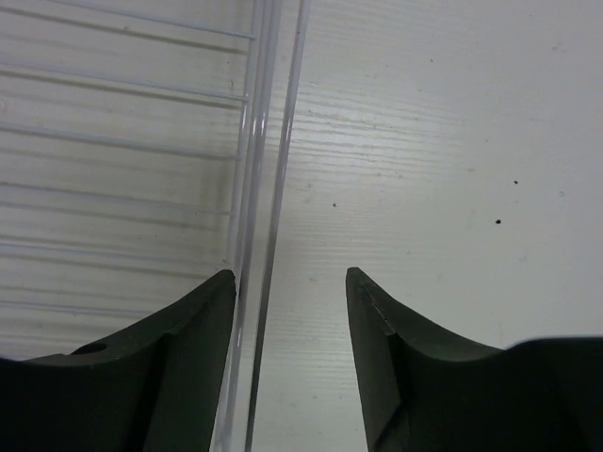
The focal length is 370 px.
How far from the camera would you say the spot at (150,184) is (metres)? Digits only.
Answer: 0.210
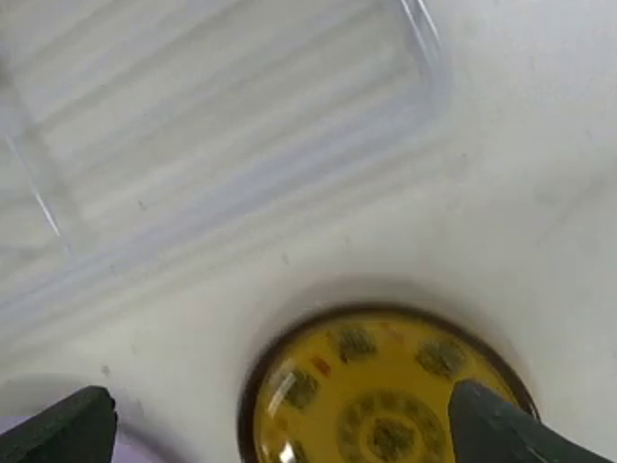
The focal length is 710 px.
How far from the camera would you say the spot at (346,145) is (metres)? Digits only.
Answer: 0.321
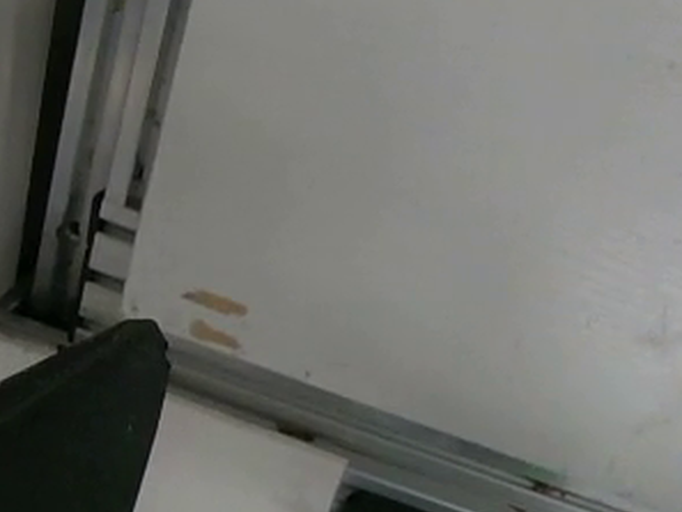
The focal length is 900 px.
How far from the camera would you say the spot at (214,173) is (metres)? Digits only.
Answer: 0.428
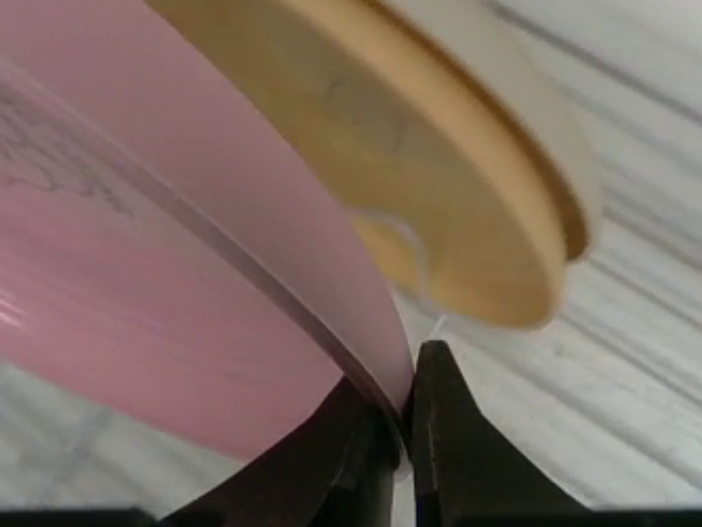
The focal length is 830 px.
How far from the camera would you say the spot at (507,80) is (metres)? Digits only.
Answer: 0.223
